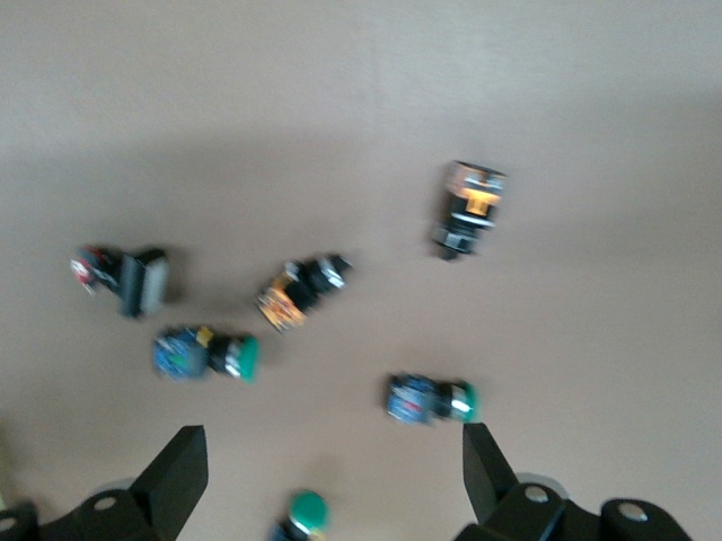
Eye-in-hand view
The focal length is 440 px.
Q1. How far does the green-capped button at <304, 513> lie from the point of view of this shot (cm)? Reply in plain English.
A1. From the viewpoint of this photo, the green-capped button at <304, 513> is 41.8 centimeters away.

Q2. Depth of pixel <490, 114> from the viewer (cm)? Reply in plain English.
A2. Pixel <490, 114> lies at roughly 33.4 centimeters from the camera.

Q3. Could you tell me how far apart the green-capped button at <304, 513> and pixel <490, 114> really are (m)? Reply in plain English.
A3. A string stretched from the green-capped button at <304, 513> to pixel <490, 114> would measure 0.395 meters.

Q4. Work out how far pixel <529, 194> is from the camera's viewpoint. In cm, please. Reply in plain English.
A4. In this image, the depth of pixel <529, 194> is roughly 35.8 centimeters.

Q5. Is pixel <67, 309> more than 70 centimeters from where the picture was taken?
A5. no

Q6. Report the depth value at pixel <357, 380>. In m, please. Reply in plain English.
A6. Measured from the camera, pixel <357, 380> is 0.402 meters away.

